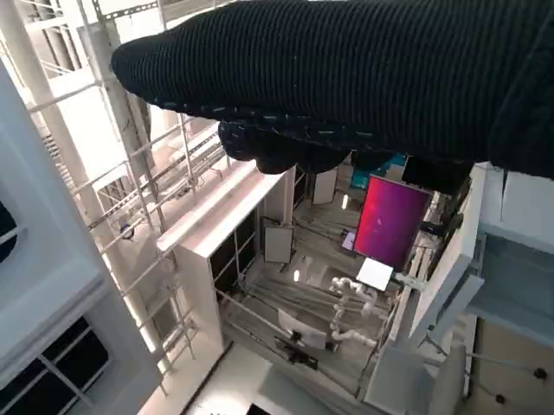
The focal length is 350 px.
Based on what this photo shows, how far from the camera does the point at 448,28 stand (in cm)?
5.5

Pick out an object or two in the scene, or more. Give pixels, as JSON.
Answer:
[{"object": "glove", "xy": [363, 77]}]

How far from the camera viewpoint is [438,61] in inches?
2.21

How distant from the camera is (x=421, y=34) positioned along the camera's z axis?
0.057 metres

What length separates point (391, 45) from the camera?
2.29 inches

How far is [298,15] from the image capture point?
65 millimetres

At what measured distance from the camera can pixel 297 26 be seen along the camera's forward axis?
64 mm

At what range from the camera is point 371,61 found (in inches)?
2.36

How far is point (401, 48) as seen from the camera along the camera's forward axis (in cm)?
5.8
